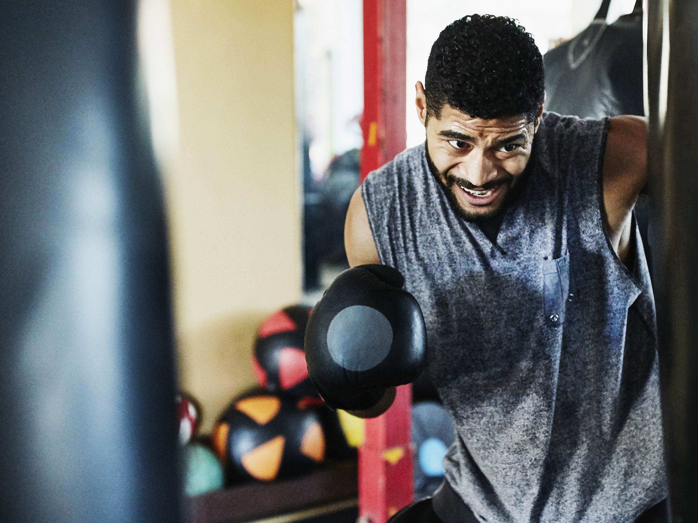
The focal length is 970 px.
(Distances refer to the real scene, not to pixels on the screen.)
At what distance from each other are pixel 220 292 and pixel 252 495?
2.68 feet

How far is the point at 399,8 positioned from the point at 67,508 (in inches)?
99.3

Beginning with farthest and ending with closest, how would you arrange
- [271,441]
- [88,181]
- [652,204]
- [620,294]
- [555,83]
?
[271,441]
[555,83]
[620,294]
[652,204]
[88,181]

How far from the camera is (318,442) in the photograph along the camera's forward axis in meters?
3.64

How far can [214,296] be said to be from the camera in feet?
12.7

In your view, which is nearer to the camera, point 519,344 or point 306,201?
point 519,344

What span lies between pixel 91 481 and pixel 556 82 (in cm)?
201

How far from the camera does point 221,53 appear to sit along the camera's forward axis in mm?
3799

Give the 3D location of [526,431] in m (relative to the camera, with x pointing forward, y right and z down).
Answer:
(1.54, 0.28, 0.27)

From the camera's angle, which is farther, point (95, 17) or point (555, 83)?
point (555, 83)

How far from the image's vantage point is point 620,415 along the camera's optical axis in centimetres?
153

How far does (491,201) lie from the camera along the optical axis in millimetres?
1521

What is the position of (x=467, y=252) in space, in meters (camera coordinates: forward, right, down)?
(1.58, 0.20, -0.01)

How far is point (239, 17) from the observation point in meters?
3.81

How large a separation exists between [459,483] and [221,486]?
2.02 metres

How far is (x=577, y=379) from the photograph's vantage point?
1.53 metres

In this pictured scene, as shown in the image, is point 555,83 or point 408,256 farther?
point 555,83

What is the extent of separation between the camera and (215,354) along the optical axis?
386cm

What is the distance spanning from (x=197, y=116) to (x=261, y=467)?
1334 mm

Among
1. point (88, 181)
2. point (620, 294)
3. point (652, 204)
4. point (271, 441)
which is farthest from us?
point (271, 441)

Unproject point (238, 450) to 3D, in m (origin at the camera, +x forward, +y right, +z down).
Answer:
(3.57, -0.40, 0.68)

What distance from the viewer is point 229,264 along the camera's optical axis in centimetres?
390

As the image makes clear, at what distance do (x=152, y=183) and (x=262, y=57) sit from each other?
11.9ft
